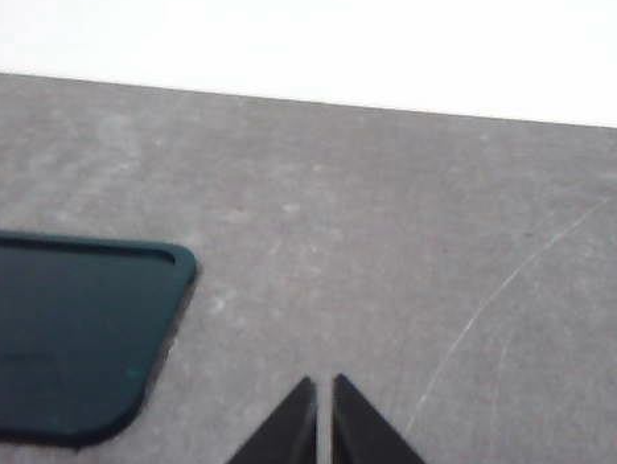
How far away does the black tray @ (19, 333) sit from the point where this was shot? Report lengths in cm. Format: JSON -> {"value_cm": 31.9}
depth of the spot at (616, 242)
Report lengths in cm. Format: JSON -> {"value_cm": 45.9}
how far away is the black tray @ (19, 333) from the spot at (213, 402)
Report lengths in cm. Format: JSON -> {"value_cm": 11.5}
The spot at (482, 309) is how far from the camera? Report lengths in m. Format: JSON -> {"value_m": 0.370}
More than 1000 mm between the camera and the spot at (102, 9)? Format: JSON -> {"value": false}
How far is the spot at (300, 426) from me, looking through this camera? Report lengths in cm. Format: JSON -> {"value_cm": 9.8}
